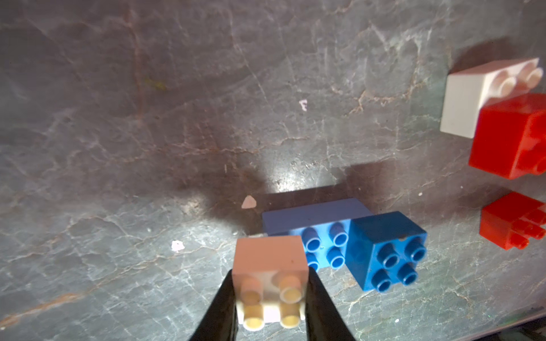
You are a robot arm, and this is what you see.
Is it the blue bar at (322, 237) or the white brick at (268, 262) that's farther from the camera?
1. the blue bar
2. the white brick
Answer: 1
Is the point at (281, 191) in front of the small blue brick at (386, 250), as seen from the camera?
1. Yes
2. No
Answer: 2
Compute the depth of the point at (452, 67) in camera coordinates.
1. 4 inches
2. 8 inches
Answer: 1
